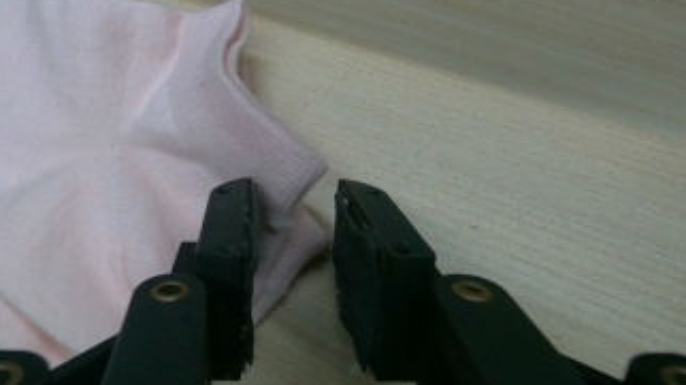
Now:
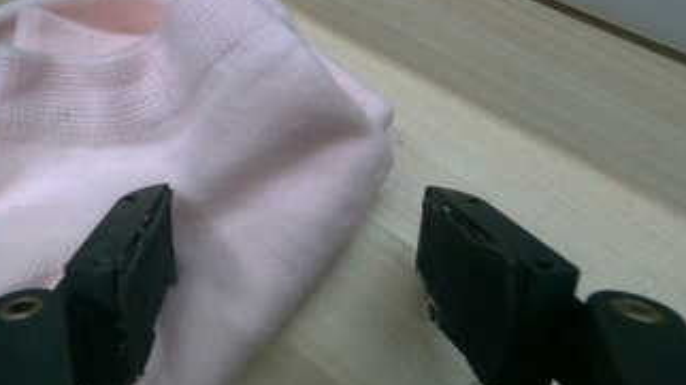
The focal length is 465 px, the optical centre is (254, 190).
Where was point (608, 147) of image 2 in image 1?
[292, 3]
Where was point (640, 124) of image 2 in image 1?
out of view
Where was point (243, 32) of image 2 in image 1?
moved
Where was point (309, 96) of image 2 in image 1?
moved
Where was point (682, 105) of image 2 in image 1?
out of view
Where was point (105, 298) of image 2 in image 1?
on the gripper
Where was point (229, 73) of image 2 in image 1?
moved
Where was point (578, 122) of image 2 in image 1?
out of view
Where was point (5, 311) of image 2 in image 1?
on the gripper
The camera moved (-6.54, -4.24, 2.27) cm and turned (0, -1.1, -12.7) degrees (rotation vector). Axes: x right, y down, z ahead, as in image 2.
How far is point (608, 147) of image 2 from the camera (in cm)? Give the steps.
Match in image 1: (292, 3)
Lens distortion: small
Corrected for the turn = (292, 3) rotated by (0, 1.1, 12.7) degrees = (341, 16)
Parallax in x = 341 − 608 = -267 px
Pixels from centre = 341 − 254 = 87 px
Depth = (focal length × move right − pixels from centre × move ahead) / parallax = (465 × (-6.54) − 87 × 2.27) / (-267) = (-3041.1 − 197.49) / (-267) = -3238.59 / (-267) = 12.1 cm
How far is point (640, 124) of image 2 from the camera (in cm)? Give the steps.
Match in image 1: out of view, so can't triangulate
Depth by eye ≈ 12.2 cm
